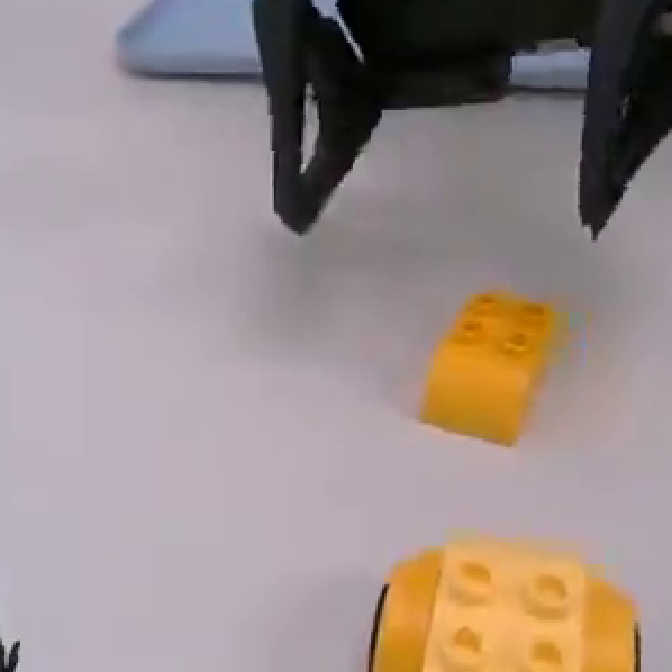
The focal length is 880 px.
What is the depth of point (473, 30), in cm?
30.3
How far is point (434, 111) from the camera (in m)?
0.46
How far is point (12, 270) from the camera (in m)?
0.35
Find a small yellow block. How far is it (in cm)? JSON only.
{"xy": [488, 362], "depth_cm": 27.5}
